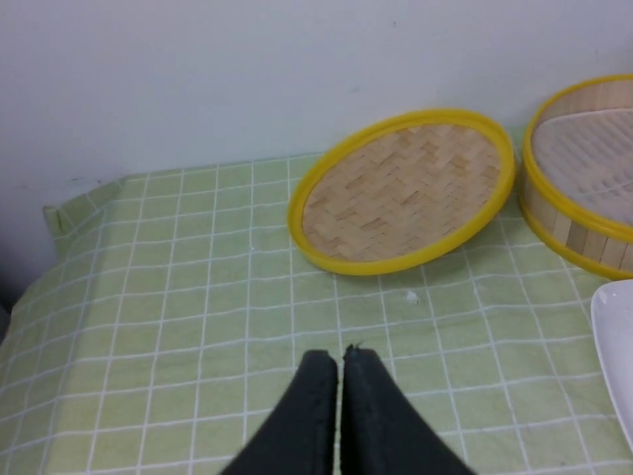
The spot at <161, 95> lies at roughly 28.6 in from the camera.
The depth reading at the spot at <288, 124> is 30.0 in.
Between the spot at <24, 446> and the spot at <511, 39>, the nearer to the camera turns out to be the spot at <24, 446>.
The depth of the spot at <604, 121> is 27.3 in.
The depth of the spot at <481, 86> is 28.4 in.
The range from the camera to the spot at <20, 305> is 29.5 in.
